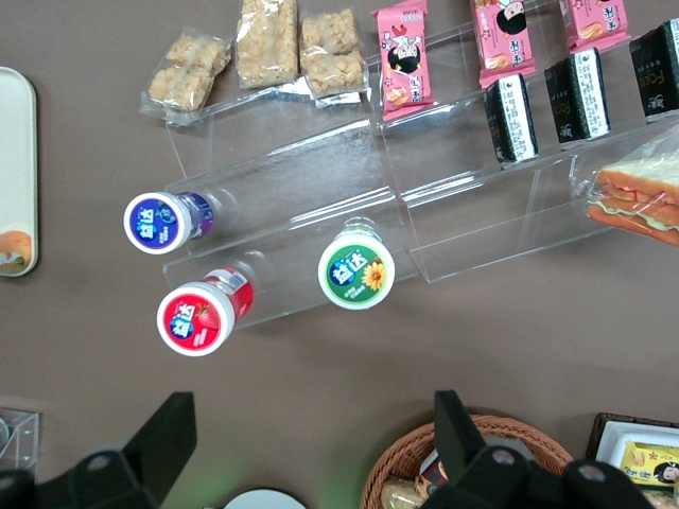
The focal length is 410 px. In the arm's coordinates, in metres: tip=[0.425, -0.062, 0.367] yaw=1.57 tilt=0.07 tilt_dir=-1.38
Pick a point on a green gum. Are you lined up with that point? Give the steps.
Green gum: at (357, 271)
Spot straight below the gripper: (345, 300)
Error right in the image ≈ 0.008 m
Error up in the image ≈ 0.021 m
Image right, in the arm's axes = (cos(yaw), sin(yaw)) = (cos(1.57), sin(1.57)) = (0.001, 1.000)
Image up, in the arm's axes = (-sin(yaw), cos(yaw)) = (-1.000, 0.001)
Move = error right * image right + error up * image up = 0.008 * (0.001, 1.000) + 0.021 * (-1.000, 0.001) = (-0.021, 0.008) m
Goal = tip + move = (0.425, -0.062) + (-0.021, 0.008) = (0.404, -0.054) m
Distance to move = sqrt((-0.021)^2 + 0.008^2) = 0.022 m
Lined up (within 0.02 m)? 0.022 >= 0.02, so no
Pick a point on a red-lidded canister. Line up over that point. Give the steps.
Red-lidded canister: at (195, 317)
Spot straight below the gripper: (345, 300)
Error right in the image ≈ -0.113 m
Error up in the image ≈ -0.013 m
Image right, in the arm's axes = (cos(yaw), sin(yaw)) = (cos(1.57), sin(1.57)) = (0.001, 1.000)
Image up, in the arm's axes = (-sin(yaw), cos(yaw)) = (-1.000, 0.001)
Move = error right * image right + error up * image up = -0.113 * (0.001, 1.000) + (-0.013) * (-1.000, 0.001) = (0.013, -0.113) m
Goal = tip + move = (0.425, -0.062) + (0.013, -0.113) = (0.438, -0.175) m
Distance to move = sqrt(0.013^2 + (-0.113)^2) = 0.114 m
Lined up before the move (within 0.02 m)? 0.114 >= 0.02, so no
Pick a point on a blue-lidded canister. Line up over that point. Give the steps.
Blue-lidded canister: at (159, 222)
Spot straight below the gripper: (345, 300)
Error right in the image ≈ -0.167 m
Error up in the image ≈ 0.056 m
Image right, in the arm's axes = (cos(yaw), sin(yaw)) = (cos(1.57), sin(1.57)) = (0.001, 1.000)
Image up, in the arm's axes = (-sin(yaw), cos(yaw)) = (-1.000, 0.001)
Move = error right * image right + error up * image up = -0.167 * (0.001, 1.000) + 0.056 * (-1.000, 0.001) = (-0.056, -0.167) m
Goal = tip + move = (0.425, -0.062) + (-0.056, -0.167) = (0.369, -0.229) m
Distance to move = sqrt((-0.056)^2 + (-0.167)^2) = 0.176 m
Lined up before the move (within 0.02 m)? 0.176 >= 0.02, so no
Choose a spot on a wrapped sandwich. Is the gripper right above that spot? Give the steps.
Wrapped sandwich: at (638, 196)
Spot straight below the gripper: (345, 300)
Error right in the image ≈ 0.223 m
Error up in the image ≈ 0.071 m
Image right, in the arm's axes = (cos(yaw), sin(yaw)) = (cos(1.57), sin(1.57)) = (0.001, 1.000)
Image up, in the arm's axes = (-sin(yaw), cos(yaw)) = (-1.000, 0.001)
Move = error right * image right + error up * image up = 0.223 * (0.001, 1.000) + 0.071 * (-1.000, 0.001) = (-0.071, 0.223) m
Goal = tip + move = (0.425, -0.062) + (-0.071, 0.223) = (0.354, 0.161) m
Distance to move = sqrt((-0.071)^2 + 0.223^2) = 0.234 m
Lined up (within 0.02 m)? 0.234 >= 0.02, so no
